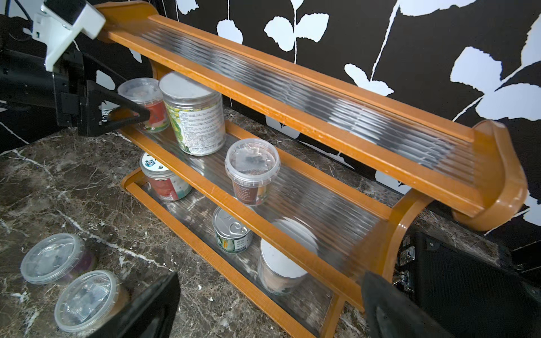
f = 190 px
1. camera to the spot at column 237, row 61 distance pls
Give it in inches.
That's 9.6 in.
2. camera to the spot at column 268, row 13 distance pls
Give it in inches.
That's 18.7 in.
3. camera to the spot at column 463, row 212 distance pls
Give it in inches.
That's 5.0 in.
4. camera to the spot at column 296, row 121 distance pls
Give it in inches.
That's 6.4 in.
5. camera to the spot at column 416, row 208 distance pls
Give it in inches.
That's 8.6 in.
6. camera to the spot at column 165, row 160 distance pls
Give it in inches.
That's 11.9 in.
